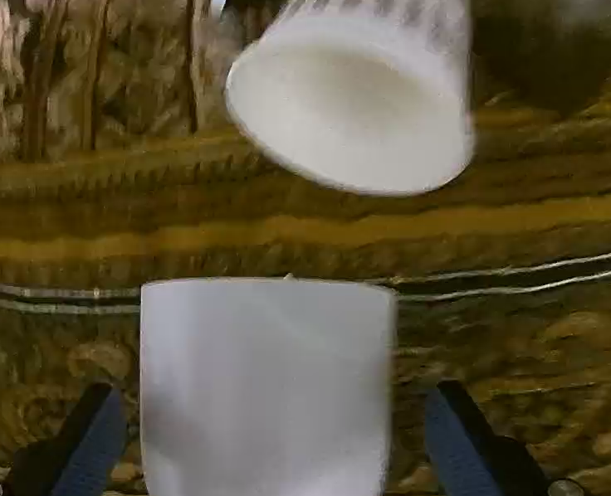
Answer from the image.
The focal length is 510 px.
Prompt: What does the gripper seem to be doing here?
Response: Handling cups

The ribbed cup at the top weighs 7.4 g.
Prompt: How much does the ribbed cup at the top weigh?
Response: 7.4 g

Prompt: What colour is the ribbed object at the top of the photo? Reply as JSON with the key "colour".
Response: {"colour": "white"}

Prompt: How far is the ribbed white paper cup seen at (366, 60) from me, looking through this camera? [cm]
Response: ~11.9 cm

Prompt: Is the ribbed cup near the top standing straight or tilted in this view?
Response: Tilted

